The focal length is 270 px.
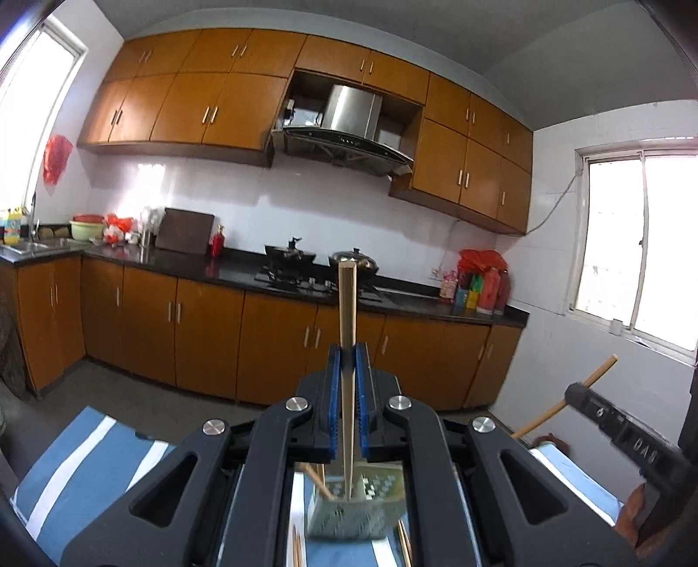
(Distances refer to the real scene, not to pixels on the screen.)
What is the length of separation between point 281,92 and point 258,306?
49.98 inches

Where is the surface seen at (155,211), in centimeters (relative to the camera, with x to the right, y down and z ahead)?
(-134.9, -50.0, 148.6)

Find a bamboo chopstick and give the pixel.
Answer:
[347, 305]

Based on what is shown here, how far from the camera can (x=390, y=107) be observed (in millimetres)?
1624

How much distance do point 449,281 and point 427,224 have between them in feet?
1.568

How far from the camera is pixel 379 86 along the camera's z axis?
140.7 cm

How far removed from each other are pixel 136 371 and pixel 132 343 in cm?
19.3

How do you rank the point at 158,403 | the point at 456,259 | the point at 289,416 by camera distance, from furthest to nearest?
the point at 456,259 → the point at 158,403 → the point at 289,416

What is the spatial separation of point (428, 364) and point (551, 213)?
1476 millimetres

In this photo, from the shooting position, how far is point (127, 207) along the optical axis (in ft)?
4.907

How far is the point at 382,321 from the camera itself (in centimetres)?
145.2

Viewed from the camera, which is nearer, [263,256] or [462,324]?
[462,324]

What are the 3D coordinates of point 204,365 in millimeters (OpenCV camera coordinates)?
(-791, 453, 1285)

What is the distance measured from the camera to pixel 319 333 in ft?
4.551

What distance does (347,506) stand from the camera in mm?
234

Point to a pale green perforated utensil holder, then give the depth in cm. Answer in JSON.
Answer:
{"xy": [356, 508], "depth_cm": 23.9}

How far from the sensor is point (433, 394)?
64.22 inches

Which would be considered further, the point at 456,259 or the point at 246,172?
the point at 456,259

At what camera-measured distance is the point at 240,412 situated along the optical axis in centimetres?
133.0
